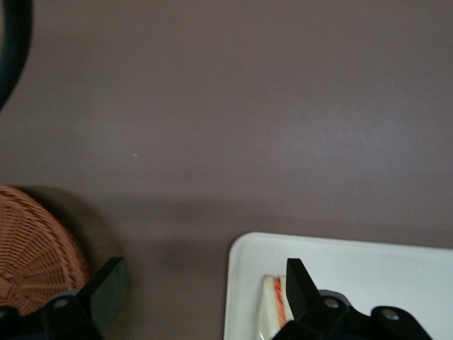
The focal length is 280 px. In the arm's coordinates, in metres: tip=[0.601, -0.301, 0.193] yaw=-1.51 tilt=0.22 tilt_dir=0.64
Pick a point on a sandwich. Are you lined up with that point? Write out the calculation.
Sandwich: pixel (273, 312)
Where the gripper would land: (236, 217)
Offset right in the picture ≈ 0.043 m
Offset up in the picture ≈ -0.109 m
Picture right, in the arm's axes = (cos(yaw), sin(yaw)) = (cos(-1.51), sin(-1.51)) = (0.061, -0.998)
Picture up, in the arm's axes = (-sin(yaw), cos(yaw)) = (0.998, 0.061)
Move = offset right · picture right + offset up · picture up = 0.043 · (0.061, -0.998) + (-0.109) · (0.998, 0.061) = (-0.106, -0.050) m
New position = tip + move = (0.601, -0.301) + (-0.106, -0.050) = (0.495, -0.351) m
Length of the move = √((-0.106)² + (-0.050)²) = 0.117 m
Lined up (within 0.02 m)? 0.117 ≥ 0.02, so no
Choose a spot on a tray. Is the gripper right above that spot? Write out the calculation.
Tray: pixel (369, 269)
Where the gripper would land: (236, 217)
Offset right in the picture ≈ 0.160 m
Offset up in the picture ≈ -0.063 m
Picture right, in the arm's axes = (cos(yaw), sin(yaw)) = (cos(-1.51), sin(-1.51)) = (0.061, -0.998)
Picture up, in the arm's axes = (-sin(yaw), cos(yaw)) = (0.998, 0.061)
Move = offset right · picture right + offset up · picture up = 0.160 · (0.061, -0.998) + (-0.063) · (0.998, 0.061) = (-0.053, -0.164) m
New position = tip + move = (0.601, -0.301) + (-0.053, -0.164) = (0.548, -0.465) m
Length of the move = √((-0.053)² + (-0.164)²) = 0.172 m
Lined up (within 0.02 m)? 0.172 ≥ 0.02, so no
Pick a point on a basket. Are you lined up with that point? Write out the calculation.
Basket: pixel (35, 248)
Where the gripper would land: (236, 217)
Offset right in the picture ≈ -0.272 m
Offset up in the picture ≈ -0.040 m
Picture right, in the arm's axes = (cos(yaw), sin(yaw)) = (cos(-1.51), sin(-1.51)) = (0.061, -0.998)
Picture up, in the arm's axes = (-sin(yaw), cos(yaw)) = (0.998, 0.061)
Move = offset right · picture right + offset up · picture up = -0.272 · (0.061, -0.998) + (-0.040) · (0.998, 0.061) = (-0.057, 0.269) m
New position = tip + move = (0.601, -0.301) + (-0.057, 0.269) = (0.544, -0.032) m
Length of the move = √((-0.057)² + 0.269²) = 0.275 m
Lined up (within 0.02 m)? 0.275 ≥ 0.02, so no
